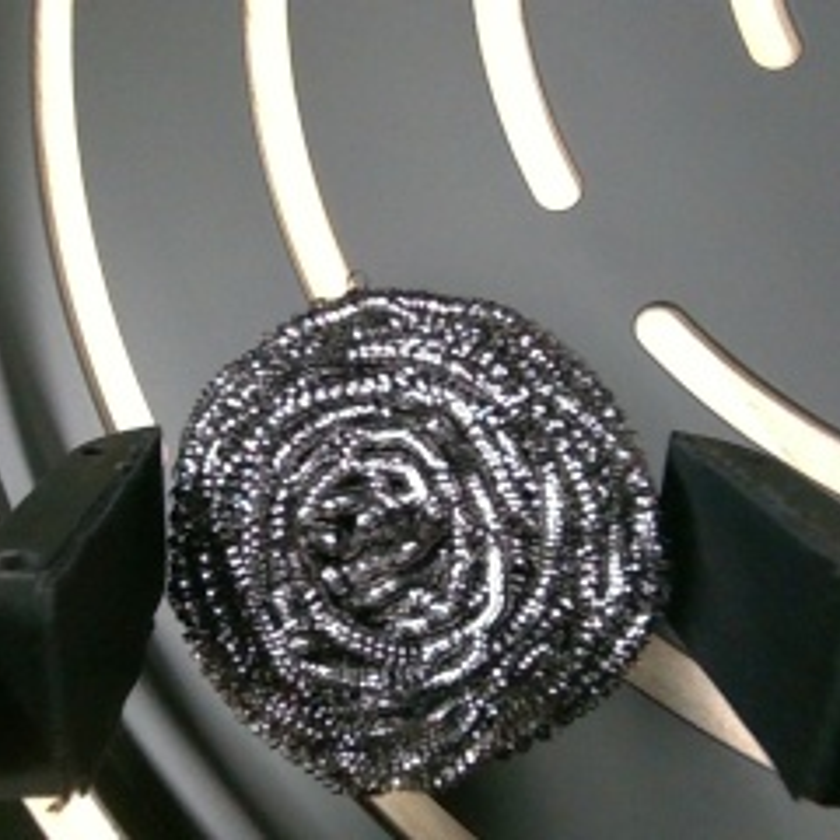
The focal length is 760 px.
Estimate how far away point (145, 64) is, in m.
0.14
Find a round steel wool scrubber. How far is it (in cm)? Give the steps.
Pixel: (411, 533)
Opposite edges: (185, 639), (625, 430)
Apparent span = sqrt((625 - 185)**2 + (639 - 430)**2) = 487 px
Real span ~ 5.0 cm
Distance = focal length * real span / apparent span = 760 * 5.0 / 487 = 7.8 cm
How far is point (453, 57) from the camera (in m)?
0.13
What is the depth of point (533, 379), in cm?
7.3
